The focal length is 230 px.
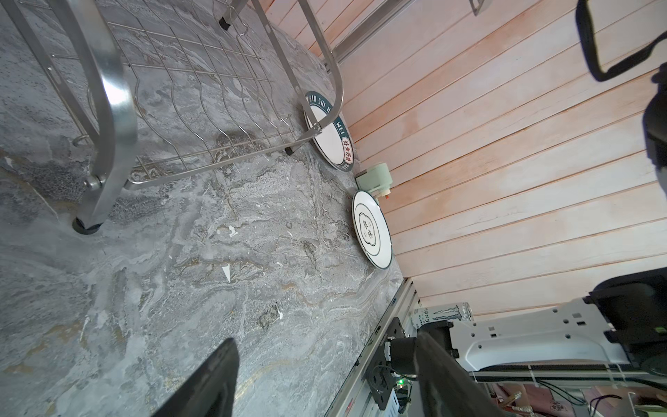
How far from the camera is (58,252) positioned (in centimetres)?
17.5

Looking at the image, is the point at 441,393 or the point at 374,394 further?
the point at 374,394

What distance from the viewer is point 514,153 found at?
0.609 metres

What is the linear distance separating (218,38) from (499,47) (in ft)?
2.176

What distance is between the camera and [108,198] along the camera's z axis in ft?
0.509

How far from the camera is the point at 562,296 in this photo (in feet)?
1.990

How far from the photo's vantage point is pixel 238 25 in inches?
17.72

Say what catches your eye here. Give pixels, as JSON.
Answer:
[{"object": "lettered plate", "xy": [326, 144]}]

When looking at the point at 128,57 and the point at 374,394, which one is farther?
the point at 374,394

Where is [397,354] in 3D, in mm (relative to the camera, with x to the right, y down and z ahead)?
(140, 259, 464)

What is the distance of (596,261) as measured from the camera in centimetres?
56.6

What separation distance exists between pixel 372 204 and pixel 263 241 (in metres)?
0.393

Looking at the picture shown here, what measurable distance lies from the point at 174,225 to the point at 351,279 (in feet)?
1.111

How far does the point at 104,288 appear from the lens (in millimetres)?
189

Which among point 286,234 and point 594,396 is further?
point 594,396

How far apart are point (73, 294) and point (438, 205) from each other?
76.4 cm

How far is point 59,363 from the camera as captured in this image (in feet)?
0.524

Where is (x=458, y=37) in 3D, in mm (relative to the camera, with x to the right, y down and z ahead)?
(356, -448, 630)
